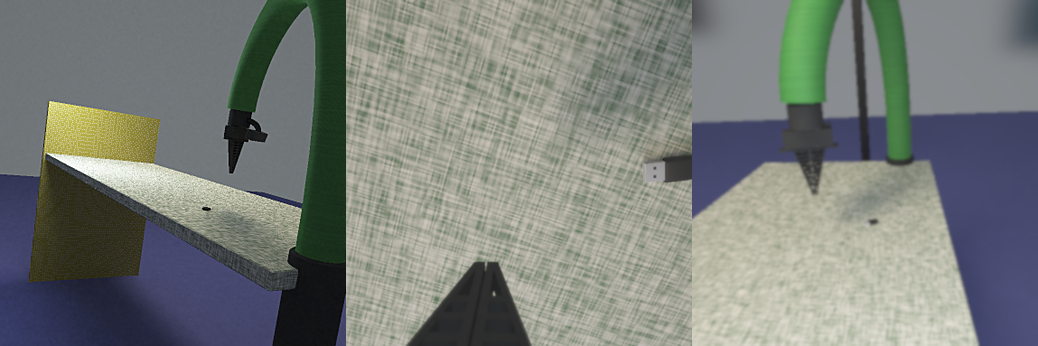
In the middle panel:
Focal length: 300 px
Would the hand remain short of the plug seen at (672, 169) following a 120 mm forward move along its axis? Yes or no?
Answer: no
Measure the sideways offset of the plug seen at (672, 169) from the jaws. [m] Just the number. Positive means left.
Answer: -0.104
